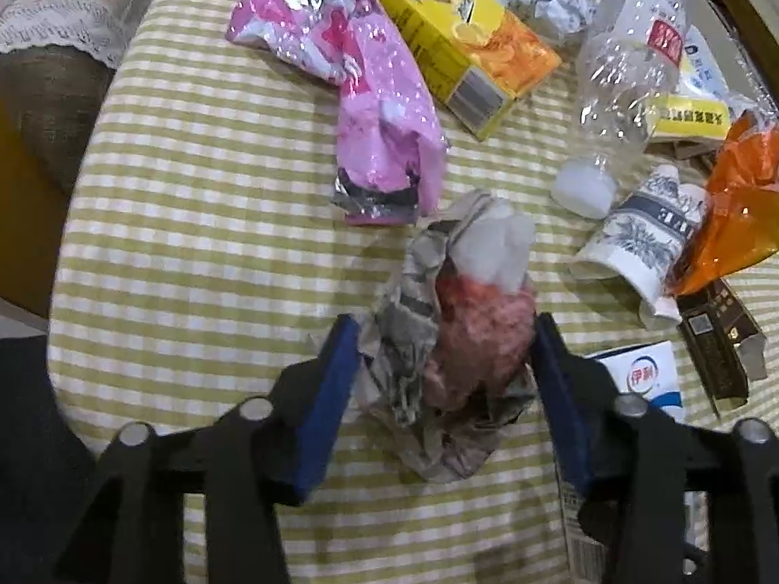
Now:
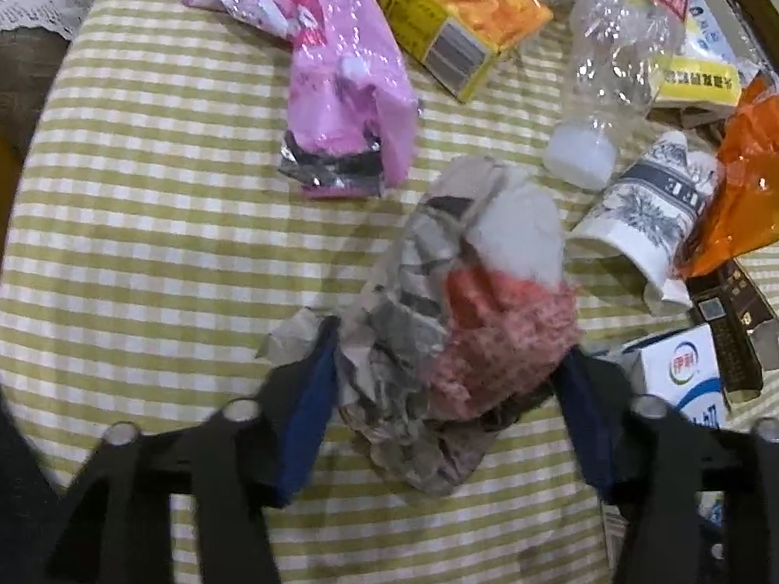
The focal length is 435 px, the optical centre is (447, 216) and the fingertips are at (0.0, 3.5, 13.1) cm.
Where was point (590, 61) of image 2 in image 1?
[594, 102]
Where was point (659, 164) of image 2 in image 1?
[653, 196]
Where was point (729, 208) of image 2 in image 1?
[716, 234]
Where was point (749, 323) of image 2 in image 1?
[735, 337]
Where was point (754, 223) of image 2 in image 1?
[738, 247]
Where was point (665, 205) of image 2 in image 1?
[658, 232]
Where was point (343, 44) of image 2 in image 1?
[382, 89]
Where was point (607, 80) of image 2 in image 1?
[609, 121]
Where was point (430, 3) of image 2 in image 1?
[455, 52]
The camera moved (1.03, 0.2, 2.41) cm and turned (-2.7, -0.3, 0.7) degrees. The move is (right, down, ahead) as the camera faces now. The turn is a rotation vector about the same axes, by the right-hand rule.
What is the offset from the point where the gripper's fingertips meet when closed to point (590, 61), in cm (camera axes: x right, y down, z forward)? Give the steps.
Match in image 1: (594, 102)
Lens distortion: too large to triangulate
Estimated depth ≈ 17.8 cm
Right of the camera ≈ 6.4 cm
Down from the camera ≈ -6.9 cm
From the fingertips = (right, down, depth) - fingertips = (6.4, -6.9, 17.8) - (0.0, 3.5, 13.1) = (6.4, -10.4, 4.7) cm
Between the fingers? no
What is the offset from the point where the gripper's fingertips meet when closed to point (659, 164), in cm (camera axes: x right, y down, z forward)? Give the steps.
Match in image 1: (653, 196)
Lens distortion: too large to triangulate
Estimated depth ≈ 18.1 cm
Right of the camera ≈ 9.7 cm
Down from the camera ≈ -2.4 cm
From the fingertips = (right, down, depth) - fingertips = (9.7, -2.4, 18.1) - (0.0, 3.5, 13.1) = (9.7, -5.9, 5.0) cm
Between the fingers? no
